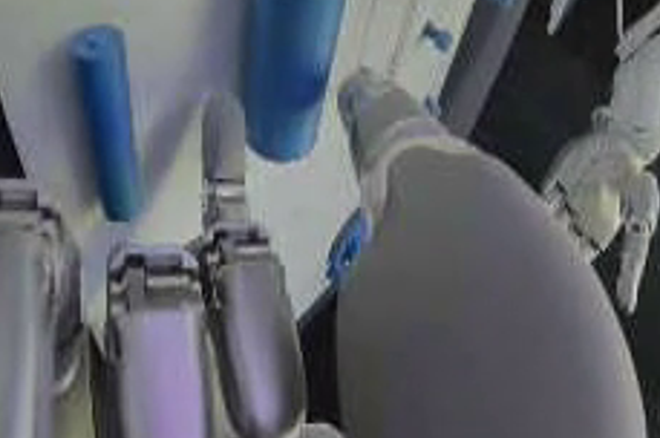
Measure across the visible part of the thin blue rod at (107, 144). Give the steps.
True size ≈ 5.0 cm
Endpoints: (94, 26), (116, 224)
Apparent size = √((116 - 94)² + (224 - 26)²) = 199 px
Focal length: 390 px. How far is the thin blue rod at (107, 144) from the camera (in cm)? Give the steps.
Depth = focal length · true size / apparent size = 390 · 5.0 / 199 = 9.8 cm
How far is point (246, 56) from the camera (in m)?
0.147
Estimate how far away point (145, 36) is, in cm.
10.7
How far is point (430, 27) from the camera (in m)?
0.255
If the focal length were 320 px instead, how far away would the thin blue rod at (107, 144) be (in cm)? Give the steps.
Depth = focal length · true size / apparent size = 320 · 5.0 / 199 = 8.0 cm
